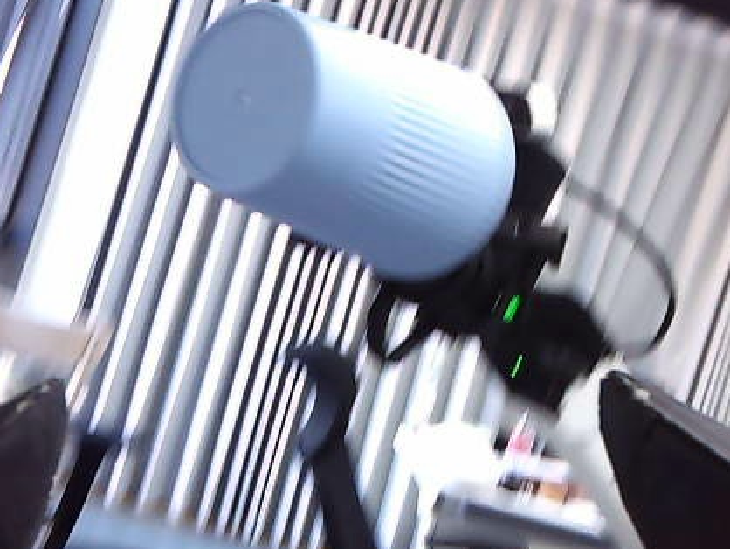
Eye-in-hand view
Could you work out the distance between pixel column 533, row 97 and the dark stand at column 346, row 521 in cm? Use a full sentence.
Going straight from pixel column 533, row 97 to the dark stand at column 346, row 521 covers 139.7 cm.
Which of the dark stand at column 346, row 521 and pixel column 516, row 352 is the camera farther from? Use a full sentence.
Comparing pixel column 516, row 352 and the dark stand at column 346, row 521, the more distant object is the dark stand at column 346, row 521.
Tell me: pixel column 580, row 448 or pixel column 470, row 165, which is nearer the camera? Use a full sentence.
In the depth comparison of pixel column 580, row 448 and pixel column 470, row 165, the closer one is pixel column 470, row 165.
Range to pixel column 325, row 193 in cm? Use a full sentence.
The camera's distance to pixel column 325, row 193 comes out to 33.0 cm.
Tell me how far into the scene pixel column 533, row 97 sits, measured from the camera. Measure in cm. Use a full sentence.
From where the picture was taken, pixel column 533, row 97 is about 45.1 cm away.
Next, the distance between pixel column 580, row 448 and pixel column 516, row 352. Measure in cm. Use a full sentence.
Pixel column 580, row 448 and pixel column 516, row 352 are 7.0 cm apart.
